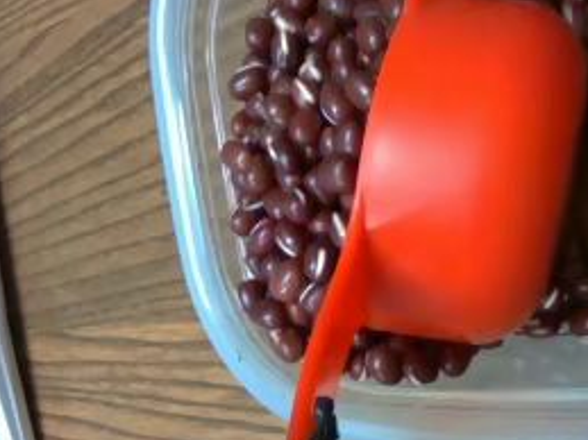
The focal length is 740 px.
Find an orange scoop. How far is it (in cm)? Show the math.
Pixel: (477, 112)
Edges: (353, 210), (551, 261)
Apparent size = √((551 − 353)² + (261 − 210)²) = 204 px
Physical size ≈ 3.1 cm
Distance from the camera = focal length × physical size / apparent size = 740 × 3.1 / 204 = 11.2 cm
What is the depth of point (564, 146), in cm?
11.0
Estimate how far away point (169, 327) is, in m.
0.263
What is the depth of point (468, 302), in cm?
11.2
